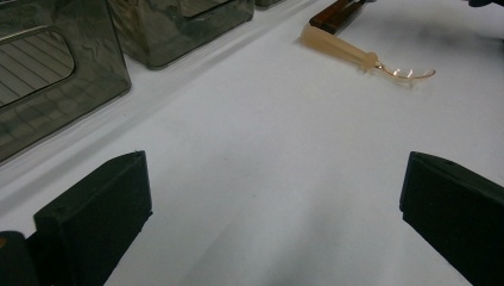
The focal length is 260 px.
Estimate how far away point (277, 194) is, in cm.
15.3
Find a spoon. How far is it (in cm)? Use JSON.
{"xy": [319, 39], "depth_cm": 25.9}
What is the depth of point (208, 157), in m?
0.166
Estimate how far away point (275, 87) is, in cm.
22.1
